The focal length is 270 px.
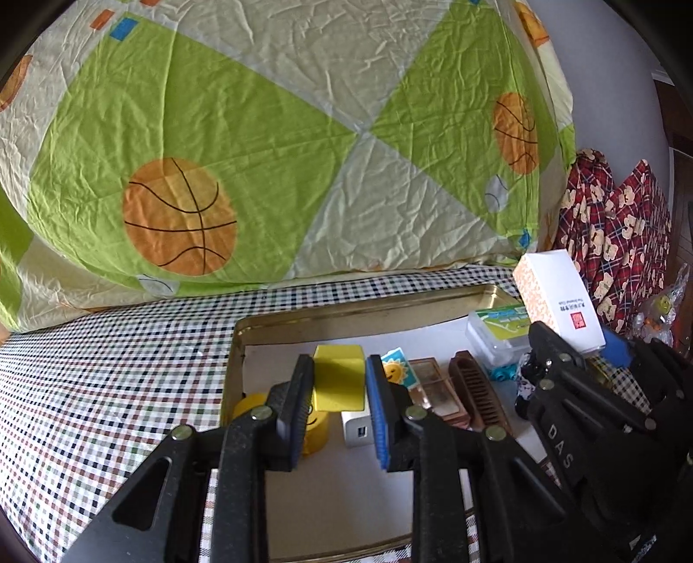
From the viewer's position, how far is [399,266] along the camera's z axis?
0.396 metres

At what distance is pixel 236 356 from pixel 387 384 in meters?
0.152

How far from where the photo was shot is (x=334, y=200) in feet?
1.051

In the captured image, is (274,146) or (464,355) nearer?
(464,355)

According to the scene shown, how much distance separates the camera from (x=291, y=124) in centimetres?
26.1

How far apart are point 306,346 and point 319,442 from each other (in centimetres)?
10.8

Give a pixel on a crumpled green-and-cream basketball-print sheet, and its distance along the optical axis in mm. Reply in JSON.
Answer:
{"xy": [269, 143], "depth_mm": 265}

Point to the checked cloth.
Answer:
[108,368]

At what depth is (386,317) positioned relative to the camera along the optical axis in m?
0.263

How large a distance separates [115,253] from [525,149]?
68.2cm

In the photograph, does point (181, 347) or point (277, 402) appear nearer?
point (277, 402)

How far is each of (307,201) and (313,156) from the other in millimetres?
57

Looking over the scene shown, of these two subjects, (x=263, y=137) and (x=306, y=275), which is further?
(x=306, y=275)

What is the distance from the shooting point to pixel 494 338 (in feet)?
0.578

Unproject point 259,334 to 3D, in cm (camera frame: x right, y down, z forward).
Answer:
(-7.3, 3.6, 23.5)

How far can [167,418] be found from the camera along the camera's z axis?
178mm

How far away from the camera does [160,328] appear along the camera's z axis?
11.42 inches

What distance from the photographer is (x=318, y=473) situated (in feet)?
0.483

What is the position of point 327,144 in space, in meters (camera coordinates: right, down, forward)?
(-0.014, -0.183, 0.284)
